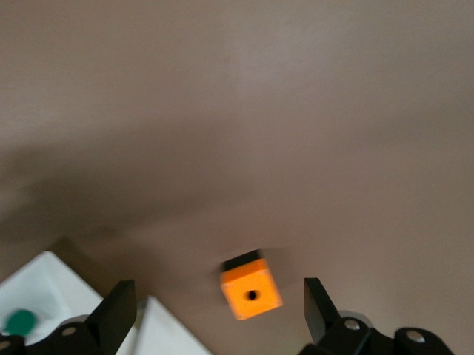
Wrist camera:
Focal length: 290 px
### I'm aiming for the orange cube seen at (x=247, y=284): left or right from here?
right

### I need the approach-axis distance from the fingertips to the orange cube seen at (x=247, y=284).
about 0.275 meters

